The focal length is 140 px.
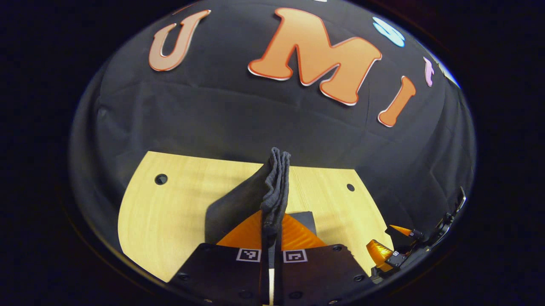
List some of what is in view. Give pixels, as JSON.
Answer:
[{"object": "jeans", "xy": [274, 187]}, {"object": "wooden table", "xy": [170, 212]}]

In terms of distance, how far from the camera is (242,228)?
0.10 m

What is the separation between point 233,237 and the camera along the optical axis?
0.09m

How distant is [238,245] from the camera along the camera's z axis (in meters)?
0.08

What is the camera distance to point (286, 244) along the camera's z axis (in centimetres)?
7.9

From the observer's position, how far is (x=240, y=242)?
0.08 metres

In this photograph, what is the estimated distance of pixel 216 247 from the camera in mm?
66

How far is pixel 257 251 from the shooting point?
66 mm

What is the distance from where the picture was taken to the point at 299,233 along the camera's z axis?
0.09 metres
